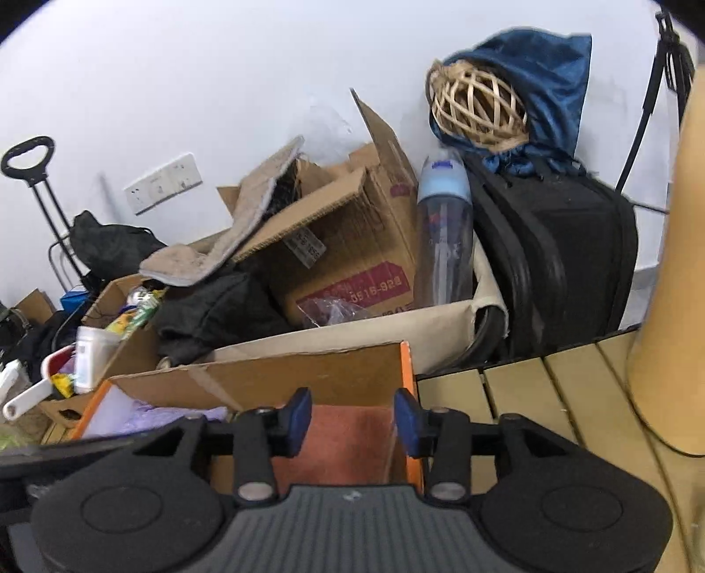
> Please tell me the depth of the point at (213, 354) as seen from the camera. Answer in cm. Number only.
34.0
> What is the Euclidean distance between the point at (213, 354) and the point at (500, 358) in cm? Number only.
29.6
> Of the point at (231, 124) and the point at (500, 358), which is a longer way from the camera?
point at (231, 124)
> Depth of the point at (592, 94) from the viewer in cm? Number only.
51.4
> What distance separates the point at (512, 473) from the camera in cm? Number only.
5.8
> How distant is the point at (592, 94) from the point at (398, 221) in cm? Number only.
72.7
> Given the point at (616, 463) and the point at (398, 221), return the one farther from the camera.
point at (398, 221)
